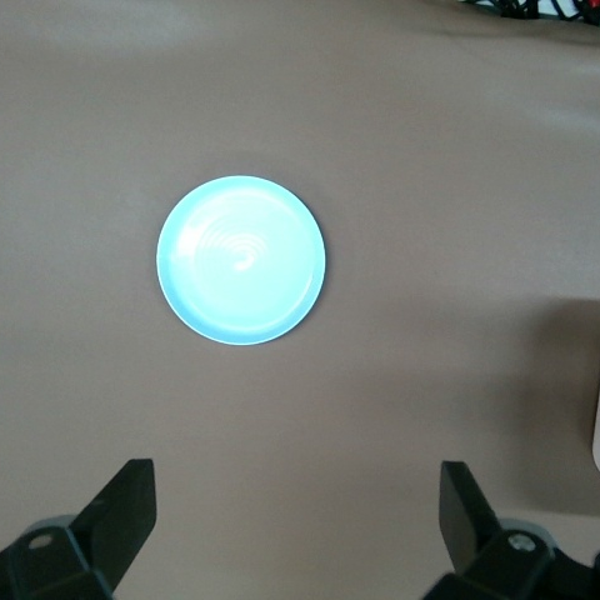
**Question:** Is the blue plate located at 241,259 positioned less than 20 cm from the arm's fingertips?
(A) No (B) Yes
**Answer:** A

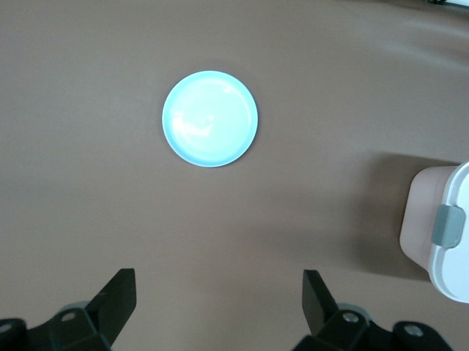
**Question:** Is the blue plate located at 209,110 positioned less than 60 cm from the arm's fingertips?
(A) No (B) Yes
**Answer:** B

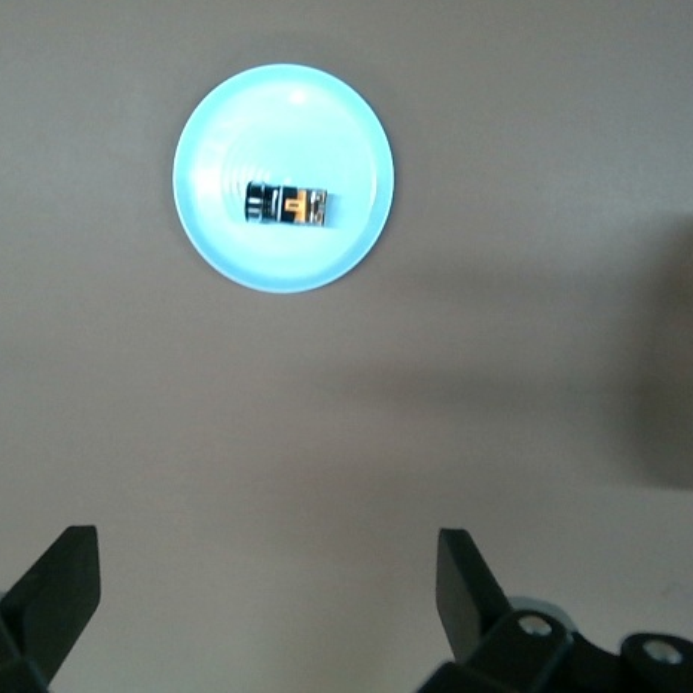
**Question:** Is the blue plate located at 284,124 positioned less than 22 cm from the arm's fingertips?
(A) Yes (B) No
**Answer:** B

